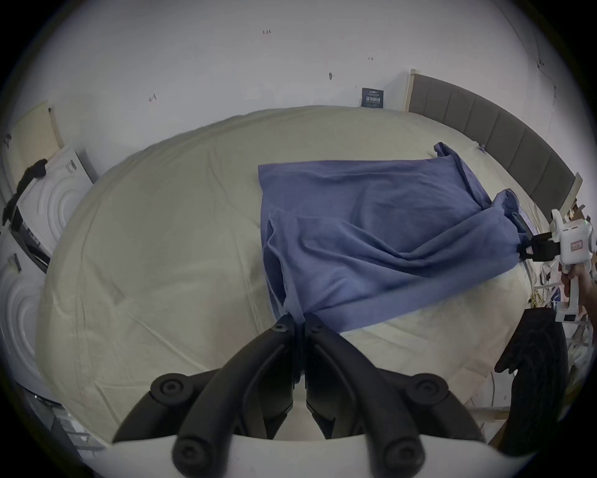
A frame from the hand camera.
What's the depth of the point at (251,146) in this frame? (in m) 0.406 metres.
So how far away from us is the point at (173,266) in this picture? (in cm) 19.8 centimetres.
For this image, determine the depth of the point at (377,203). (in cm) 24.0 centimetres.
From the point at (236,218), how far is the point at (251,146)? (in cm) 26.8 centimetres.
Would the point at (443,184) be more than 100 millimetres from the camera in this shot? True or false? True.
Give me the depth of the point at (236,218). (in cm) 24.5 centimetres.
